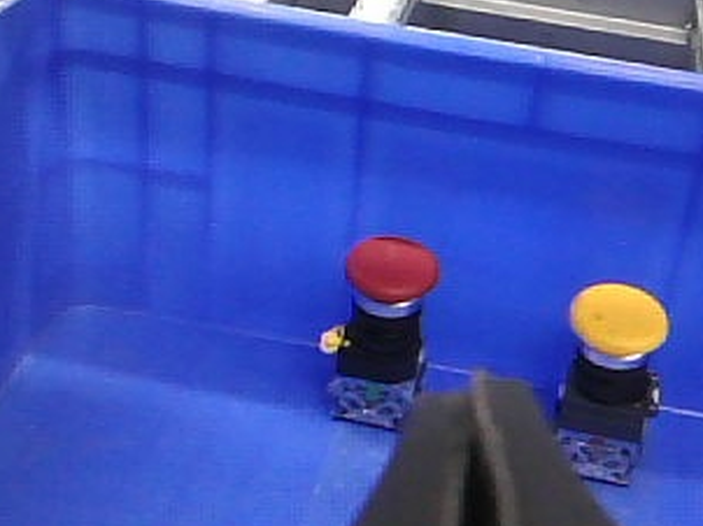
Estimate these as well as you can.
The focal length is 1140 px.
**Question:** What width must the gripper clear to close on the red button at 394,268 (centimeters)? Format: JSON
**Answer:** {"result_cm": 3}

